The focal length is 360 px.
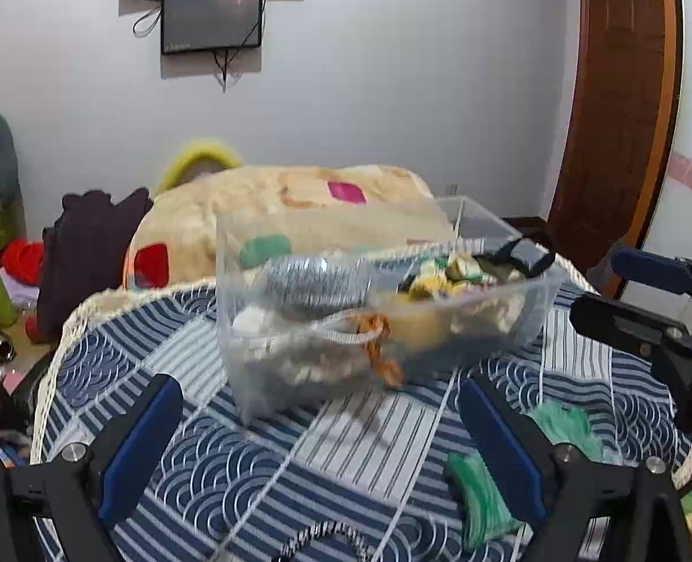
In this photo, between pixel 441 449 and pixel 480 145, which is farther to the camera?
pixel 480 145

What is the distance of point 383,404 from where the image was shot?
0.230m

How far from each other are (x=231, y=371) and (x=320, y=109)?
1.470 metres

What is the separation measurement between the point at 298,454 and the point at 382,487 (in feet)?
0.180

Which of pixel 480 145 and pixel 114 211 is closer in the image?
pixel 114 211

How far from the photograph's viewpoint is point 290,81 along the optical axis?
130.8cm

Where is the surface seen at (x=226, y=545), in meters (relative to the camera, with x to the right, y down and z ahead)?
(-0.061, 0.143, 0.145)

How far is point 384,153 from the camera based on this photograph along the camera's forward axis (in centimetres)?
163.9

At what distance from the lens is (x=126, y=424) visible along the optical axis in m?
0.072

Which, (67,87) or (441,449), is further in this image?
(67,87)

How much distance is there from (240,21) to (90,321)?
1.273m

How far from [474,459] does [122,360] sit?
0.271 metres

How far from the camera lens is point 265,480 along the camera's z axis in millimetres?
181

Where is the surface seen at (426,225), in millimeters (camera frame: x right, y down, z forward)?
(85, -58, 368)

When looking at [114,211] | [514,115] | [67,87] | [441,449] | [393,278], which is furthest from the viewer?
[514,115]

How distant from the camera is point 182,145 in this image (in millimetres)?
1296

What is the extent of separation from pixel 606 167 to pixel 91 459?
2333mm

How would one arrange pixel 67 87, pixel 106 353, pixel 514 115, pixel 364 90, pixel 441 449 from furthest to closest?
pixel 514 115 > pixel 364 90 > pixel 67 87 > pixel 106 353 > pixel 441 449

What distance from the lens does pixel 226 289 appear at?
213 millimetres

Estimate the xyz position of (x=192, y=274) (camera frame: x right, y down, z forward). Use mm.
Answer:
(-266, -11, 580)

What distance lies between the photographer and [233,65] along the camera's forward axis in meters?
1.189

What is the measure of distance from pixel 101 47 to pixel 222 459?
5.061 feet

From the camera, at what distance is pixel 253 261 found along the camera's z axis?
0.326 m
